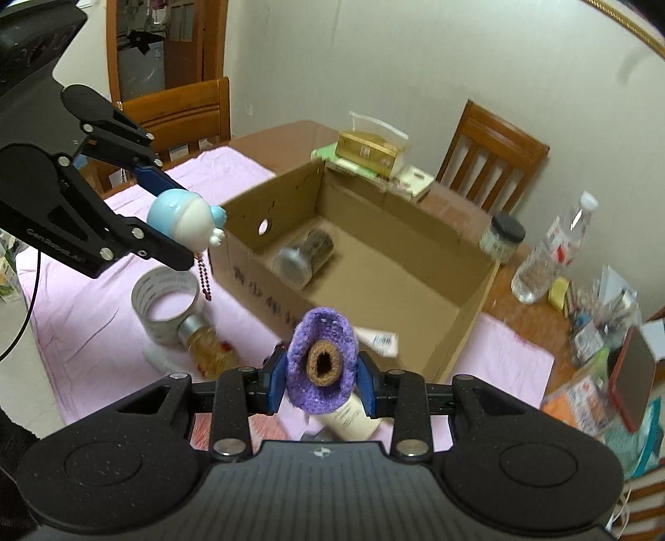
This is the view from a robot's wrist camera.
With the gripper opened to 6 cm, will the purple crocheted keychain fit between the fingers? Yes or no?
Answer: yes
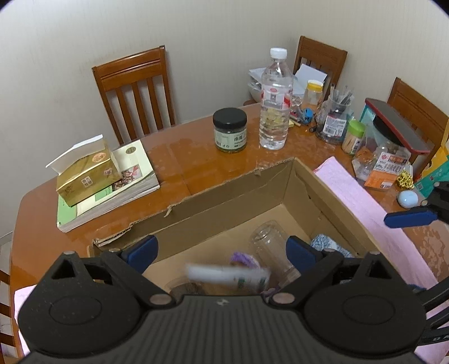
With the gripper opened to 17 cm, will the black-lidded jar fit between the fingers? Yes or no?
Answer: yes
